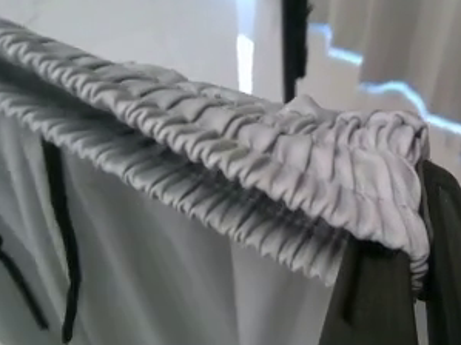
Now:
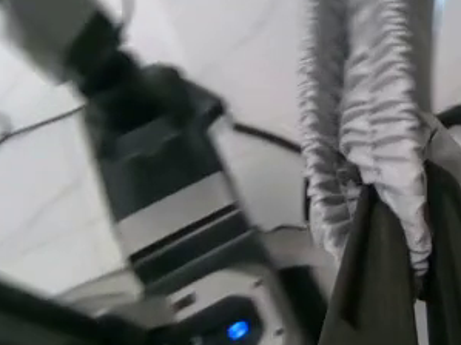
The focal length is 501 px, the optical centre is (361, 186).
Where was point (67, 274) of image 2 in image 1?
out of view
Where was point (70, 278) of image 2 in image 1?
out of view
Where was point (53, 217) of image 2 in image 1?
out of view
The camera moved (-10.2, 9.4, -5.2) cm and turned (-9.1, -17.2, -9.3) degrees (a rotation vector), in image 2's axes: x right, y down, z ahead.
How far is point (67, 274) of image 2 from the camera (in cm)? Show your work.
Same point in image 1: out of view, so can't triangulate
Depth ≈ 106.4 cm
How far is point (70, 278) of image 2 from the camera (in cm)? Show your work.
Same point in image 1: out of view, so can't triangulate
Depth ≈ 106.1 cm
